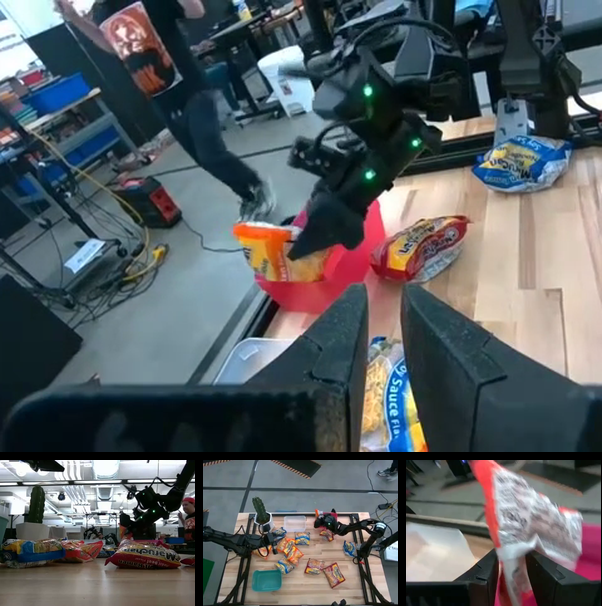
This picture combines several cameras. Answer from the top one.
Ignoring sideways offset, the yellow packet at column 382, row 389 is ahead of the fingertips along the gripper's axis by 0.197 metres.
